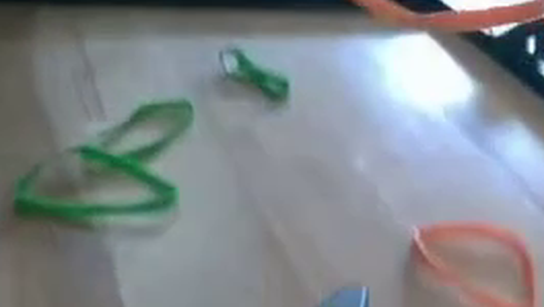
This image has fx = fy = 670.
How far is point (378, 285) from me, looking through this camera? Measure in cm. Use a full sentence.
Point (378, 285) appears at a camera distance of 28.8cm.
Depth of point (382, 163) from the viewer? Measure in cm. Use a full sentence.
Point (382, 163) is at a depth of 37.6cm.
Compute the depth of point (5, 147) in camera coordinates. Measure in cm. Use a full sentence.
The distance from the camera to point (5, 147) is 35.7cm.
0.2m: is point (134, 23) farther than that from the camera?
Yes
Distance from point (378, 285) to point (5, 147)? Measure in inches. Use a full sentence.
The segment joining point (5, 147) and point (378, 285) has a length of 7.7in.
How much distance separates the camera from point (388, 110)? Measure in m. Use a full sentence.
The distance between the lens and point (388, 110) is 0.438m.
